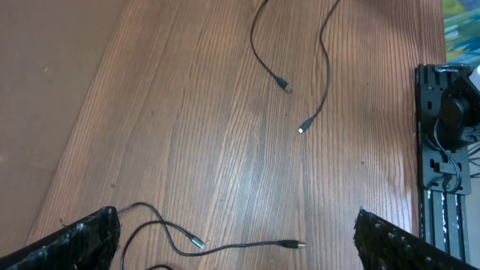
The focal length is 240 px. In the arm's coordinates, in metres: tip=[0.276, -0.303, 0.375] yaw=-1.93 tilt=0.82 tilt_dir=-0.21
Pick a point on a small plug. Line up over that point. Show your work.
Small plug: at (290, 244)
Going straight down, the gripper lands at: (272, 223)
Offset right in the picture ~ 0.031 m
Offset up in the picture ~ -0.034 m
Picture right, in the arm's axes = (cos(yaw), sin(yaw)) = (cos(-1.93), sin(-1.93)) = (-0.352, -0.936)
Picture up, in the arm's axes = (-sin(yaw), cos(yaw)) = (0.936, -0.352)
Move = offset right * picture right + offset up * picture up = 0.031 * (-0.352, -0.936) + (-0.034) * (0.936, -0.352) = (-0.043, -0.017) m
New position = tip + move = (0.276, -0.303) + (-0.043, -0.017) = (0.233, -0.320) m
Distance to move = sqrt((-0.043)**2 + (-0.017)**2) = 0.046 m
Lined up already (within 0.02 m)? 0.046 >= 0.02, so no
